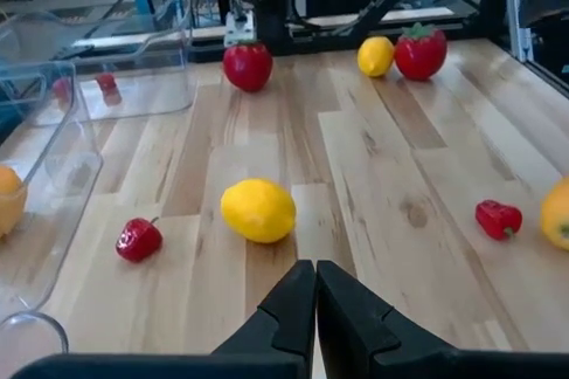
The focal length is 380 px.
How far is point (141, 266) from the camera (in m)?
0.313
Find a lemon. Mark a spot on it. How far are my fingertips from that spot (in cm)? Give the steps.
Where the fingertips would meet: pixel (317, 279), depth ≈ 11.0 cm
Lemon: pixel (258, 210), depth ≈ 30.1 cm
Forward = object depth - fingertip depth = 30.1 - 11.0 = 19.1 cm
Right of the fingertips ≈ -2.9 cm
Down from the fingertips ≈ -2.1 cm
Distance = √(forward² + right² + down²) = √(19.1² + (-2.9)² + (-2.1)²) = 19.4 cm
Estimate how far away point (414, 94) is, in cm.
49.8
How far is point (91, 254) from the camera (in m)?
0.326
